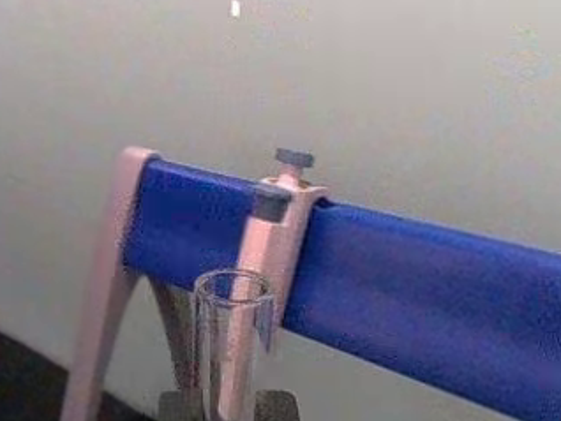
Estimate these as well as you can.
the surface at (323, 337) z-depth: 344 mm.
d(the surface at (87, 265), the surface at (96, 43)): 209 mm.
closest between the surface at (87, 265) and the surface at (177, 18): The surface at (177, 18).
dist the surface at (392, 36) to the surface at (177, 18): 178 mm.
est. distance the surface at (538, 289) to the surface at (67, 340): 518 mm.
viewer distance to the surface at (538, 289): 292 mm.
the surface at (67, 340) range from camera: 689 mm.
